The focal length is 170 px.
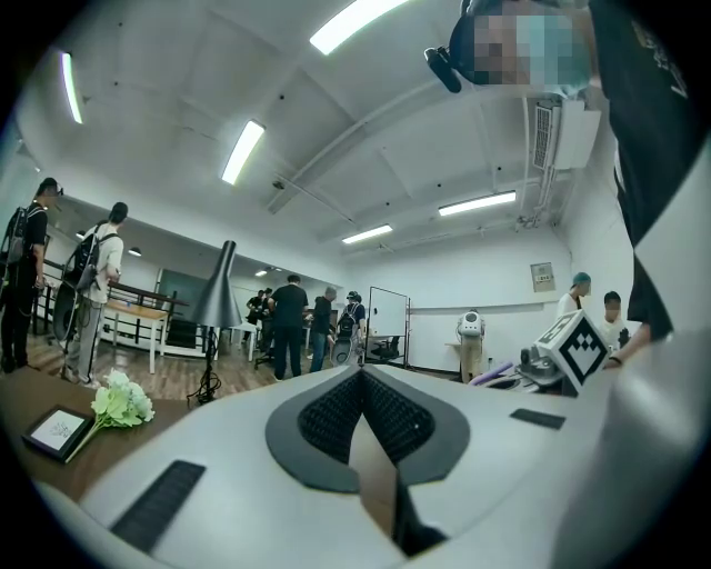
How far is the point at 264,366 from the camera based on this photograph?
275.3 centimetres

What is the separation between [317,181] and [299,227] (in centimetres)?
165.1

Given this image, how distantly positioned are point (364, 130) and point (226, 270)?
100.75 inches

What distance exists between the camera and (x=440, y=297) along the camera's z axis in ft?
11.401

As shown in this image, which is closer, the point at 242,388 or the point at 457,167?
the point at 242,388

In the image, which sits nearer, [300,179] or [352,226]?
[300,179]

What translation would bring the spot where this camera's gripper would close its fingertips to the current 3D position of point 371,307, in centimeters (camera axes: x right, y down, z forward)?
(23.9, 34.6, 272.8)

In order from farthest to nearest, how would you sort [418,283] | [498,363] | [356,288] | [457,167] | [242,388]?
[356,288] > [418,283] > [498,363] > [457,167] > [242,388]

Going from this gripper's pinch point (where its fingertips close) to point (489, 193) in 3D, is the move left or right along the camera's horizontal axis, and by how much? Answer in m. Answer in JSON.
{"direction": "right", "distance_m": 2.182}

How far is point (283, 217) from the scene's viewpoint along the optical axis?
3.833m

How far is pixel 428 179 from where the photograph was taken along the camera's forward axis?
244.4cm

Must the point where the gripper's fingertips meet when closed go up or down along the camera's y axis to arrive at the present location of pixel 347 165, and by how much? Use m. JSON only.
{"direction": "up", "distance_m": 1.969}

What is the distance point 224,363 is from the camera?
231.1 centimetres

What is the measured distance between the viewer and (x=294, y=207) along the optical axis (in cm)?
350.2

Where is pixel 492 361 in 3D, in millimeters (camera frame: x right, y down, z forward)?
(2644, 1521, 2575)

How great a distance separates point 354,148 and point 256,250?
2.826 meters

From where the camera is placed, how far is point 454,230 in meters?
3.152

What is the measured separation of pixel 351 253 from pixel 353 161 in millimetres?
2836

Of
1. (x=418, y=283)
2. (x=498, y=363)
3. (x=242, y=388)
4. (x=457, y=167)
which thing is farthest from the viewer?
(x=418, y=283)

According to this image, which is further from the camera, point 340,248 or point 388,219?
point 340,248

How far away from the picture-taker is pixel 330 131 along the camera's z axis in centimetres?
192.7

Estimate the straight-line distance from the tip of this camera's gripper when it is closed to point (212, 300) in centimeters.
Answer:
41.3

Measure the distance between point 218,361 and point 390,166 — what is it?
4.347 metres

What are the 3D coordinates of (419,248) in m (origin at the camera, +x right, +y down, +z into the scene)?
(1.545, -0.888, 3.977)

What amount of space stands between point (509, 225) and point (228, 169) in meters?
5.053

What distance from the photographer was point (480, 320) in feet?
7.391

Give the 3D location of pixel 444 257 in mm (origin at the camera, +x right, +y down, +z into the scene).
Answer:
(2011, -615, 3566)
